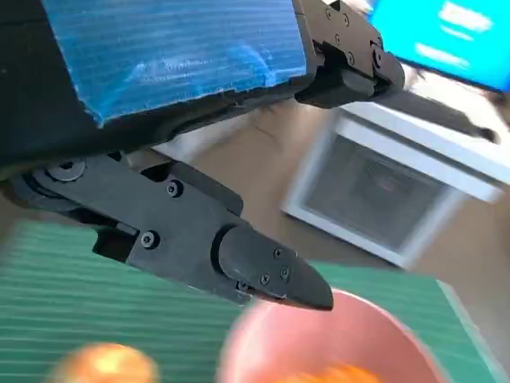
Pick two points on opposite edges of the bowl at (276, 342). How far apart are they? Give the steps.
Real span ≈ 19.0 cm
Edges: (226, 338), (416, 338)
Apparent span = 416 − 226 = 190 px
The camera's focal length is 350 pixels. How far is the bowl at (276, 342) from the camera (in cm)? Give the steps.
Distance from the camera = focal length × real span / apparent span = 350 × 19.0 / 190 = 35.0 cm
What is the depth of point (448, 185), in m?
1.206
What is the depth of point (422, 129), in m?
1.020
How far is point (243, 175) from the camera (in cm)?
177.5
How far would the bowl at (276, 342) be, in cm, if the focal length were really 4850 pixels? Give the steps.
Distance from the camera = focal length × real span / apparent span = 4850 × 19.0 / 190 = 485.0 cm
